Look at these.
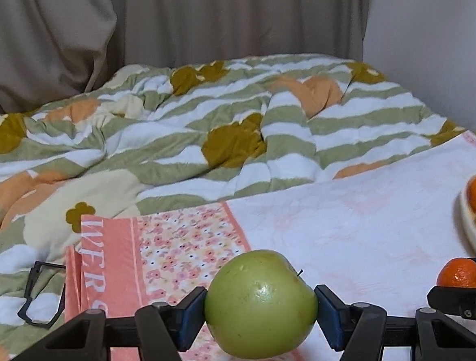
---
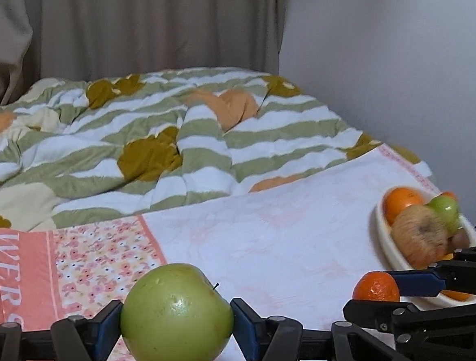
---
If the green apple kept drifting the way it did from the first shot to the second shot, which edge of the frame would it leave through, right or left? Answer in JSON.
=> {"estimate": "left"}
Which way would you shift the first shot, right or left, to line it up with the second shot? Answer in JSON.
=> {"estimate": "left"}
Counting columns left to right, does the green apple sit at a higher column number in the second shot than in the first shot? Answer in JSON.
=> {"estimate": "no"}
